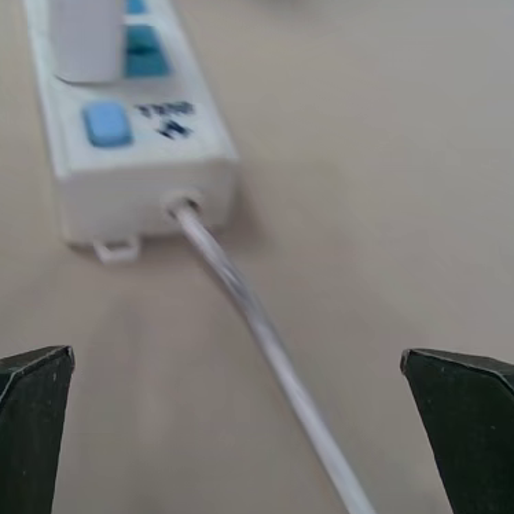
What's the depth to the power strip at pixel (140, 143)?
Approximately 17.4 centimeters
Estimate, in the real 3D scene, the distance from the power strip at pixel (140, 143) to the pale blue switch at pixel (107, 123).
Approximately 1.2 centimeters
width of the pale blue switch at pixel (107, 123)?
Approximately 1.4 centimeters
